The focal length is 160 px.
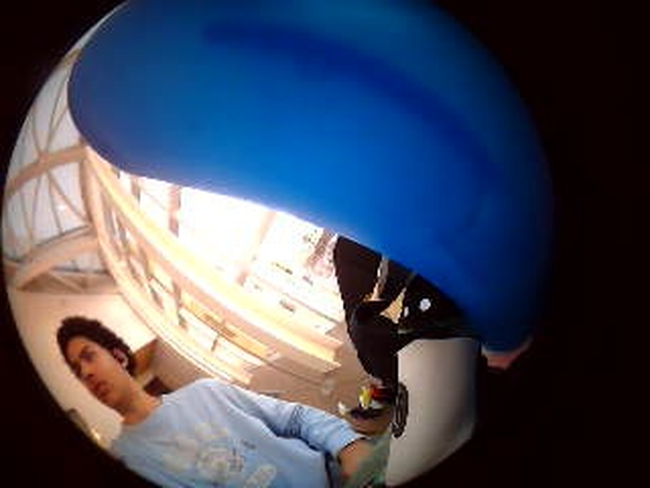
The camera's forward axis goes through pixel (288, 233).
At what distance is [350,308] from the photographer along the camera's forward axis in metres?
0.442

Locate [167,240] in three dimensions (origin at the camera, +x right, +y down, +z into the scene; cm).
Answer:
(-112.4, 7.2, 123.7)

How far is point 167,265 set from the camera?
1.135 meters

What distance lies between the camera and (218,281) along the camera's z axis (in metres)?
1.219

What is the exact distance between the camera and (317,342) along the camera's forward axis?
1200mm

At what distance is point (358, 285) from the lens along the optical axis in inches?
17.88

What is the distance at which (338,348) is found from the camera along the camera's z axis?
1233mm

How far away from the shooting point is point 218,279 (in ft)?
3.994

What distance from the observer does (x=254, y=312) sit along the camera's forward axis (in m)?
1.185

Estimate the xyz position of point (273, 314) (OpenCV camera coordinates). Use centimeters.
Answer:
(-12.4, 66.3, 119.7)

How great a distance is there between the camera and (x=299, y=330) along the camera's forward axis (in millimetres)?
1195
